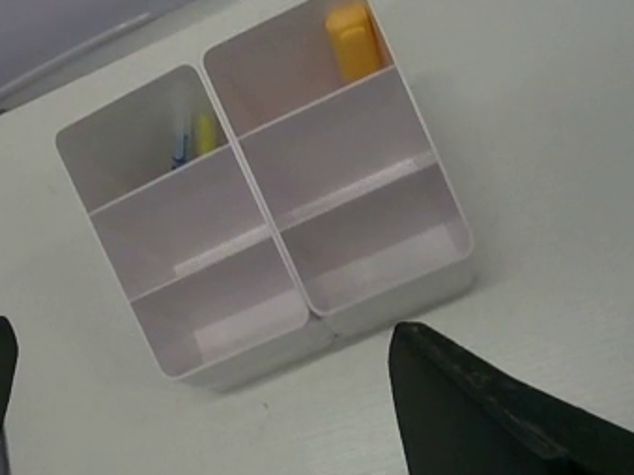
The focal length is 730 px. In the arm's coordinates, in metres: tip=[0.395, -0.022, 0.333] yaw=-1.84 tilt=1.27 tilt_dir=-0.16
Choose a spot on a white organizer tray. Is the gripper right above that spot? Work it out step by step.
White organizer tray: at (317, 230)
Going straight down, the gripper lands at: (401, 467)
Error right in the image ≈ -0.028 m
Error up in the image ≈ 0.124 m
Image right, in the arm's axes = (cos(yaw), sin(yaw)) = (cos(-1.84), sin(-1.84)) = (-0.266, -0.964)
Image up, in the arm's axes = (-sin(yaw), cos(yaw)) = (0.964, -0.266)
Move = error right × image right + error up × image up = -0.028 × (-0.266, -0.964) + 0.124 × (0.964, -0.266) = (0.127, -0.006) m
New position = tip + move = (0.395, -0.022) + (0.127, -0.006) = (0.522, -0.028) m
Distance to move = √(0.127² + (-0.006)²) = 0.127 m
Lined up (within 0.02 m)? 0.127 ≥ 0.02, so no
